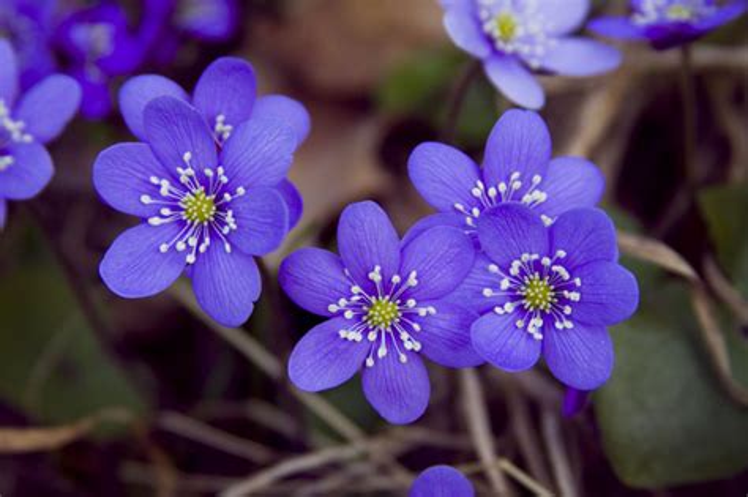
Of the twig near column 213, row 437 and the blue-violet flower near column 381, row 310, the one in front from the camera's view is the blue-violet flower.
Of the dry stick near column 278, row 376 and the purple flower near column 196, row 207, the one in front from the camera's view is the purple flower.
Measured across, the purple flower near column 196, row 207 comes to 2.2 cm.
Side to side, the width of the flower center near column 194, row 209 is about 1.2 cm.
